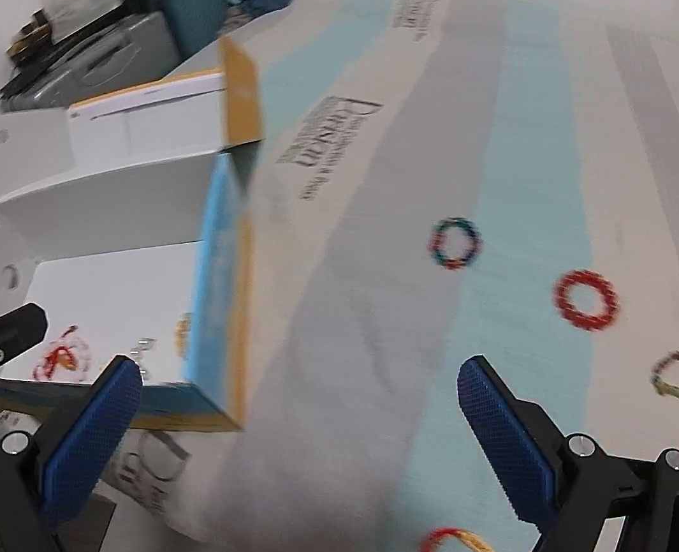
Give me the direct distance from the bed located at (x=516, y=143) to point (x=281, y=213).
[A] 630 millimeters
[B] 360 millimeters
[B]
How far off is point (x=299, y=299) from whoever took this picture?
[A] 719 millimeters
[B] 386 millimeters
[B]
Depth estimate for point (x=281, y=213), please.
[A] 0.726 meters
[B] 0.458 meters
[B]
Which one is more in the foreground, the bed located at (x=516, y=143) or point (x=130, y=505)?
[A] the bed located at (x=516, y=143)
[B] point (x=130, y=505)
[A]
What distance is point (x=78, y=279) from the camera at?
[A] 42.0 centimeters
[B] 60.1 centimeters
[A]
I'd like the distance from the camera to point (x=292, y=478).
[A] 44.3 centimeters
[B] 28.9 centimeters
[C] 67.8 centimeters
[B]
